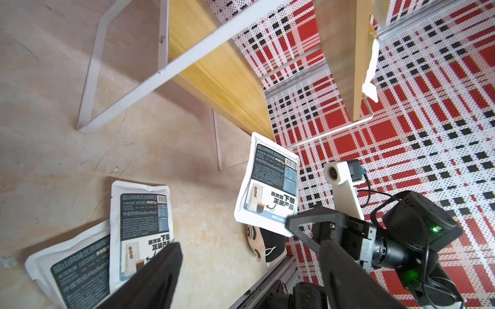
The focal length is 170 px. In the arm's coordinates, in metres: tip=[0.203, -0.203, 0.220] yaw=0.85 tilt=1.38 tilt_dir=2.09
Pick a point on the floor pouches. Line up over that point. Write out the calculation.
Floor pouches: pixel (141, 213)
Where the gripper would land: (73, 279)
Error right in the image ≈ 0.037 m
Error up in the image ≈ 0.075 m
Image right, in the arm's axes = (cos(yaw), sin(yaw)) = (cos(0.85), sin(0.85)) = (0.660, 0.751)
Image up, in the arm's axes = (-sin(yaw), cos(yaw)) = (-0.751, 0.660)
Move = error right × image right + error up × image up = 0.037 × (0.660, 0.751) + 0.075 × (-0.751, 0.660) = (-0.032, 0.077) m
Target = tip + move = (0.203, -0.203) + (-0.032, 0.077) = (0.171, -0.126) m
Distance to move = √((-0.032)² + 0.077²) = 0.083 m
Already lined up (within 0.02 m)? 0.083 ≥ 0.02, so no
